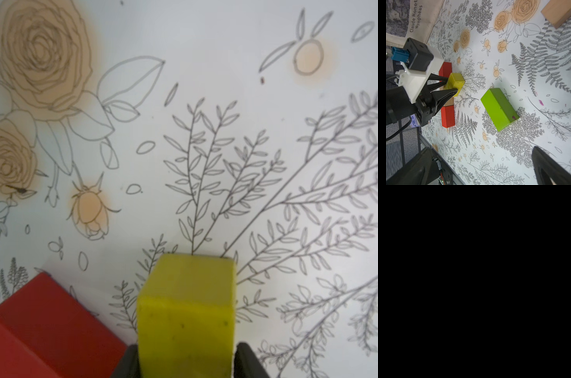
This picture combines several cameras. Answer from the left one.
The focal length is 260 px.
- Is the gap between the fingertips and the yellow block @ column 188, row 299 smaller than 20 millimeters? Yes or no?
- no
